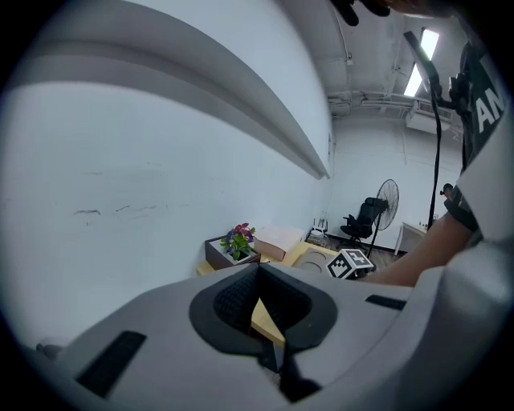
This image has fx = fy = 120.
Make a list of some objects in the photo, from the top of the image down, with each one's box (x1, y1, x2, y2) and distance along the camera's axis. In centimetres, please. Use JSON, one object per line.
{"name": "black office chair", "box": [341, 197, 384, 248], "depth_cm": 192.9}
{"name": "potted flower plant", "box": [205, 223, 261, 270], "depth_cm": 39.6}
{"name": "brown planter box", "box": [205, 235, 261, 271], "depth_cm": 40.2}
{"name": "gray tray", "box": [293, 247, 334, 277], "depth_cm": 46.8}
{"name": "white fiducial marker cube", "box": [326, 249, 373, 279], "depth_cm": 21.9}

